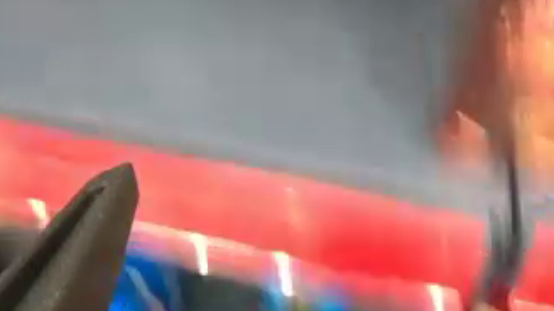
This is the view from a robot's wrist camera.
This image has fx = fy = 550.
> What's the distance to the spot at pixel <377, 22> from the camera position in centimeters? A rough figure will do. Write numbers in words.
twenty-eight centimetres
> Depth reading at the spot at pixel <213, 21> in centimeters? A rough figure will do. Write numbers in words.
twenty-eight centimetres
> Estimate depth: the spot at pixel <298, 12>. In centimeters, please. A rough figure will do. Write numbers in words.
twenty-eight centimetres
> Can you estimate how far the spot at pixel <298, 12> is from the spot at pixel <213, 21> in centimeters? A rough figure will do. Write numbers in words.
four centimetres
> Camera distance of the spot at pixel <418, 139> in centimeters? A rough figure will do. Write numbers in words.
twenty-two centimetres
